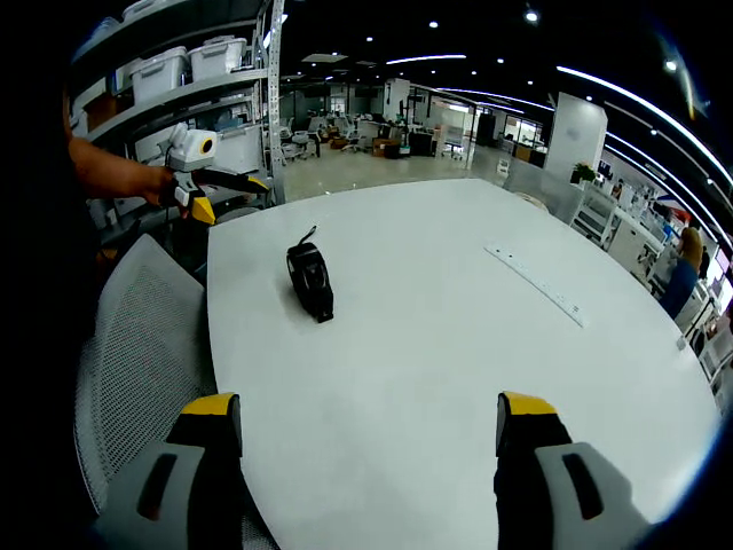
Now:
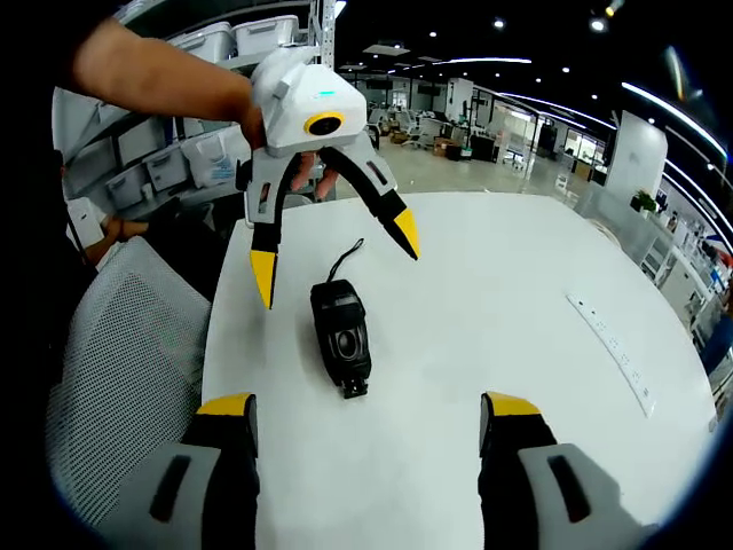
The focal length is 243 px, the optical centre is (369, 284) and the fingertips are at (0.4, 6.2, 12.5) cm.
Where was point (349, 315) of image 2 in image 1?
[315, 258]
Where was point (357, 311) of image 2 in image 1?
[320, 256]
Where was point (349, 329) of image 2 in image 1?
[317, 264]
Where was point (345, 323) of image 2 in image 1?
[313, 262]
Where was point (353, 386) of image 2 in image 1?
[323, 312]
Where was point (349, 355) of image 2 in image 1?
[319, 284]
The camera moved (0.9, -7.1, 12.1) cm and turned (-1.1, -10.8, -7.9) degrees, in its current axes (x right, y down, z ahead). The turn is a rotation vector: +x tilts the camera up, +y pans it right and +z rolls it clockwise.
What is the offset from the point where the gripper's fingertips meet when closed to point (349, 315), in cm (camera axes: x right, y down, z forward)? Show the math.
Match in image 1: (315, 258)
Lens distortion: small
With the camera's turn undone = (315, 258) rotated by (1.1, 10.8, 7.9) degrees = (366, 250)
Disparity in y = 250 − 315 = -65 px
Pixels from centre = 250 − 284 = -34 px
Depth = (focal length × move down − pixels from centre × move ahead) / disparity = (243 × (-7.1) − (-34) × 12.1) / (-65) = (-1725.3 − (-411.4)) / (-65) = -1313.9 / (-65) = 20.2 cm
Right of the camera = (x − centre x) × depth / focal length = (349 − 369) × 20.2 / 243 = -1.7 cm
Down from the camera = (y − centre y) × depth / focal length = (315 − 284) × 20.2 / 243 = 2.6 cm
From the fingertips = (right, down, depth) − fingertips = (-1.7, 2.6, 20.2) − (0.4, 6.2, 12.5) = (-2.1, -3.6, 7.7) cm
Would the fingertips close on that exact spot? no
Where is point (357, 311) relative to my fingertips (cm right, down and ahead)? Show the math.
Match in image 1: (320, 256)
Lens distortion: small
With the camera's turn undone = (320, 256) rotated by (1.1, 10.8, 7.9) degrees = (371, 249)
Disparity in y = 249 − 311 = -62 px
Pixels from centre = 249 − 284 = -35 px
Depth = (focal length × move down − pixels from centre × move ahead) / disparity = (243 × (-7.1) − (-35) × 12.1) / (-62) = (-1725.3 − (-423.5)) / (-62) = -1301.8 / (-62) = 21.0 cm
Right of the camera = (x − centre x) × depth / focal length = (357 − 369) × 21.0 / 243 = -1.0 cm
Down from the camera = (y − centre y) × depth / focal length = (311 − 284) × 21.0 / 243 = 2.3 cm
From the fingertips = (right, down, depth) − fingertips = (-1.0, 2.3, 21.0) − (0.4, 6.2, 12.5) = (-1.4, -3.9, 8.5) cm
Would the fingertips close on that exact spot? no
